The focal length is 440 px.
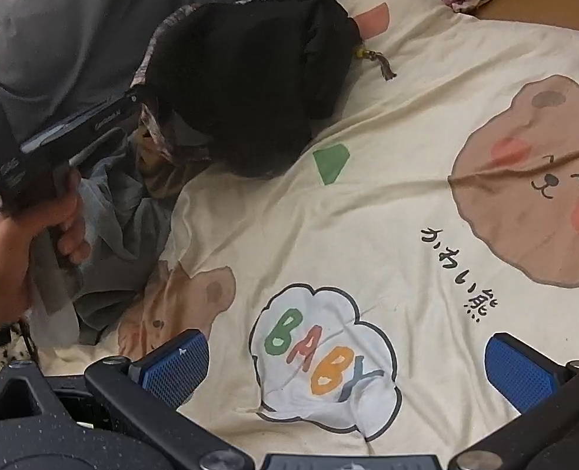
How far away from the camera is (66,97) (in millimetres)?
665

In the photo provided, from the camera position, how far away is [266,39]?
468 mm

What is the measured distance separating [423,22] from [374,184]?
0.810 feet

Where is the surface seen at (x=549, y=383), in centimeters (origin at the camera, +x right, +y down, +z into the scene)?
(6.0, 3.6, 8.5)

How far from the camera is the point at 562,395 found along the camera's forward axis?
69 mm

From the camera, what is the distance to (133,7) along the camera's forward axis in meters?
0.619

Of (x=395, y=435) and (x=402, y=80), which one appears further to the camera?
(x=402, y=80)

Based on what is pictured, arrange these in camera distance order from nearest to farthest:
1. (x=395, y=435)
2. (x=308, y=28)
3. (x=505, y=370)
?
(x=505, y=370)
(x=395, y=435)
(x=308, y=28)

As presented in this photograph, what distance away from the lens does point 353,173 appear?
46.4 cm

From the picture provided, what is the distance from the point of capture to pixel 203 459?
6.0cm

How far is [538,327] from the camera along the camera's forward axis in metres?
0.275

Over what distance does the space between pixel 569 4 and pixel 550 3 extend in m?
0.029

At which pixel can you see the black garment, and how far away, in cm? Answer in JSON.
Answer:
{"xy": [254, 80], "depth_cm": 47.7}

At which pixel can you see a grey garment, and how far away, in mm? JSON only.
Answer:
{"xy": [119, 233], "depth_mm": 505}

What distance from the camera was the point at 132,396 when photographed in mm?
78

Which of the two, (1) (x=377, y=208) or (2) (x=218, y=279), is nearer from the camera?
(1) (x=377, y=208)

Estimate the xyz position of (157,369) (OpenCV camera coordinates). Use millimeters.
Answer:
(-34, 33, 102)

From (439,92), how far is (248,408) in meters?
0.386

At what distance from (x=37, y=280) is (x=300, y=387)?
0.783 ft

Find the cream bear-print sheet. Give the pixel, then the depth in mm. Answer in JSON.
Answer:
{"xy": [477, 245], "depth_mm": 340}
